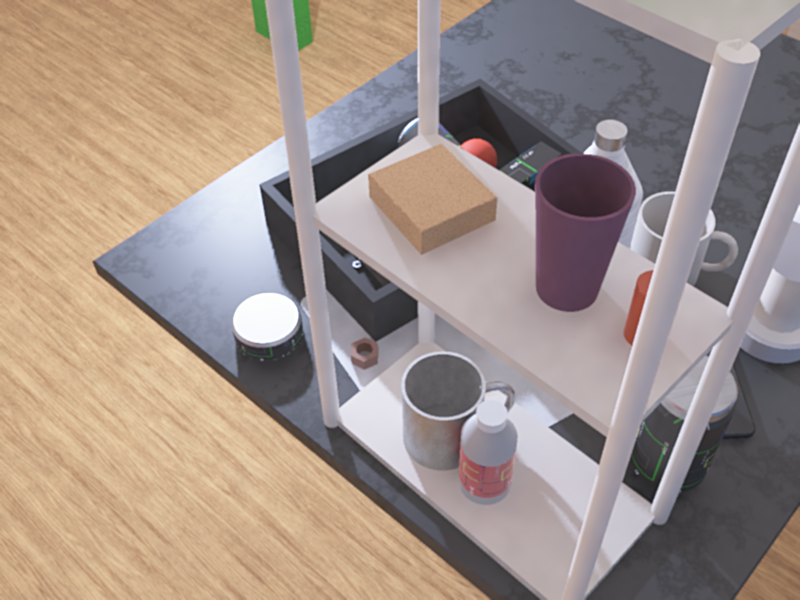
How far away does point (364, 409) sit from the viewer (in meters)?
1.060

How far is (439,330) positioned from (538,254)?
0.451 m

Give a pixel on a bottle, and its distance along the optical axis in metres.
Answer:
[487,454], 0.908 metres

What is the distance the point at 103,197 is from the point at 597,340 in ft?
6.605

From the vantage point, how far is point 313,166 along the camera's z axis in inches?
49.07

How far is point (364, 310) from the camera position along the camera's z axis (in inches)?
44.06

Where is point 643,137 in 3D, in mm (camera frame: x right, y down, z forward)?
(365, -244, 1390)

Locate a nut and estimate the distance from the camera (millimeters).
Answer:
(363, 347), 1125 millimeters

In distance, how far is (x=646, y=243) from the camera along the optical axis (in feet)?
3.735

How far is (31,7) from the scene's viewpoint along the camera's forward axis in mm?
3089

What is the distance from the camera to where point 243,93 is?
9.052ft

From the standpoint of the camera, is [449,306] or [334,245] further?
[334,245]

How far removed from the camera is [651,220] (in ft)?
3.932

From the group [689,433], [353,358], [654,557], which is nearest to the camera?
[689,433]

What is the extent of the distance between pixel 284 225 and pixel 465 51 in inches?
20.68

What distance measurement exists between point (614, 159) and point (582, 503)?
359 mm

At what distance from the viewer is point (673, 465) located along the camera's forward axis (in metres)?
0.892

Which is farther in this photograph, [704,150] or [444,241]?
[444,241]

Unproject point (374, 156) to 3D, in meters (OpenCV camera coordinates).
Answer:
(-0.036, -0.203, 1.310)
